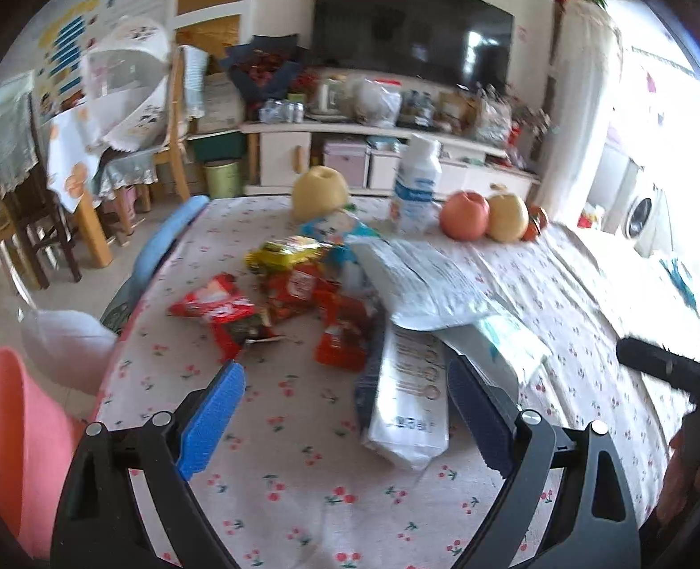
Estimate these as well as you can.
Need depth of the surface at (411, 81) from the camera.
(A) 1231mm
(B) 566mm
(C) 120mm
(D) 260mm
A

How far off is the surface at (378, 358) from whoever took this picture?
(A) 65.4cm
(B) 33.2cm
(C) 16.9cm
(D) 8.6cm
C

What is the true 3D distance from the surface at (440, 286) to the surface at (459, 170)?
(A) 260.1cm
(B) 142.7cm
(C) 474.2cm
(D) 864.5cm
B

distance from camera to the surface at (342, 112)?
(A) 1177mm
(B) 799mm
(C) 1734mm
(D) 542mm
A

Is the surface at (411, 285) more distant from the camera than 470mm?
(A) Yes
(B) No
B

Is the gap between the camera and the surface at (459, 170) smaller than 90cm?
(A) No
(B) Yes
A

